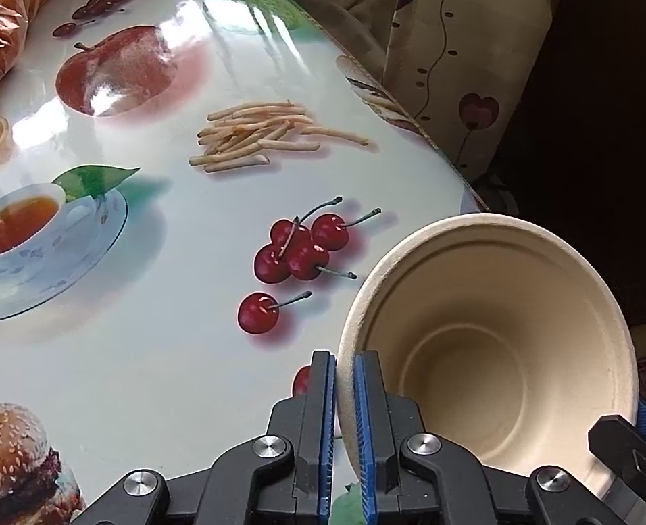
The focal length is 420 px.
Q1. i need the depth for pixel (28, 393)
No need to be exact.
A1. It's roughly 14 centimeters from the lens.

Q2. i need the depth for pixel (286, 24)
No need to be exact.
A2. It's roughly 25 centimeters from the lens.

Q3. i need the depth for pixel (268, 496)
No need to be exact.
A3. It's roughly 7 centimeters from the lens.

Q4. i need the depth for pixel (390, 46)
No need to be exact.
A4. It's roughly 34 centimeters from the lens.

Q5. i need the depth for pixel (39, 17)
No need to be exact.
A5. It's roughly 22 centimeters from the lens.

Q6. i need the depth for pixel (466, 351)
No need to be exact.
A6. It's roughly 18 centimeters from the lens.

